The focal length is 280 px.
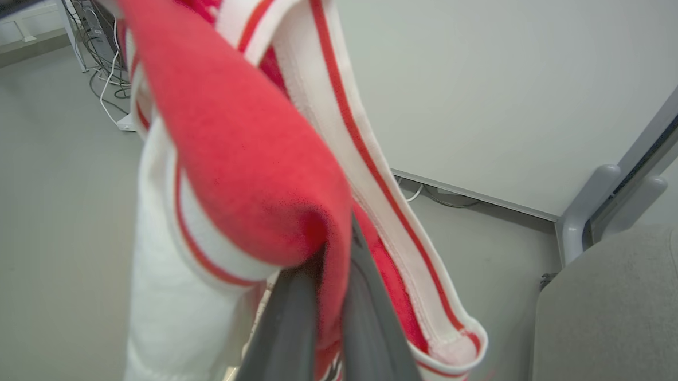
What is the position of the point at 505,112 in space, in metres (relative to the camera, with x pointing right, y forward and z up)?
(0.329, 0.556, 0.156)

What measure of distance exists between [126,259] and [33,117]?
1.122 meters

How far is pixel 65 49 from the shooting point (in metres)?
1.808

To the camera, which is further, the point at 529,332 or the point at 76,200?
the point at 76,200

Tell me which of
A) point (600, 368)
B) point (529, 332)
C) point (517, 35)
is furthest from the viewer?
point (529, 332)

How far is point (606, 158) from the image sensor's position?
0.527 metres

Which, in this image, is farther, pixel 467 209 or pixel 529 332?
pixel 467 209

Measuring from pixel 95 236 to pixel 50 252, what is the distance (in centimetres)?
10.9

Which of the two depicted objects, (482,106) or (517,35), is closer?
(517,35)

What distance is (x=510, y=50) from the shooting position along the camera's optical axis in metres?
0.488

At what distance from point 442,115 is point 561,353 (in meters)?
0.463

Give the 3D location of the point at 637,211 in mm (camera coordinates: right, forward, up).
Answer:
(605, 550, -43)

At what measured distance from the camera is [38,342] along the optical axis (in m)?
0.502

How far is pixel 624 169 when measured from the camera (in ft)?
1.721

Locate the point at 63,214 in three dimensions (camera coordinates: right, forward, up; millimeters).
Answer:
(-781, 743, -69)

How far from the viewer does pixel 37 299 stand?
1.858 ft

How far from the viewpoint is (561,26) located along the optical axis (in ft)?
1.430

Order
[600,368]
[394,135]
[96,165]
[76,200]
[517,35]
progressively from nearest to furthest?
[600,368] < [517,35] < [394,135] < [76,200] < [96,165]

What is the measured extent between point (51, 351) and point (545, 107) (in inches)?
41.46

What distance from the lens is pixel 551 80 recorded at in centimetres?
48.8

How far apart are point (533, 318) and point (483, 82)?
1.564 feet

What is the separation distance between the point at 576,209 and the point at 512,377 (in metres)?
0.382

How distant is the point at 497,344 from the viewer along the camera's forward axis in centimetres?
51.7
